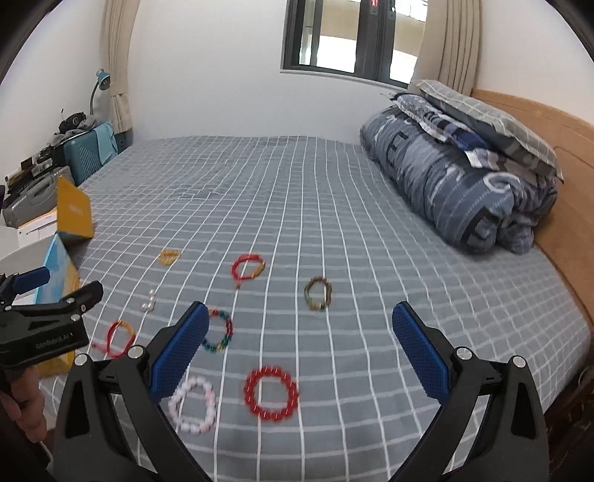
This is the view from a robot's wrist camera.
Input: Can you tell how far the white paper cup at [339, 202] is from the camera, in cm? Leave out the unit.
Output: not visible
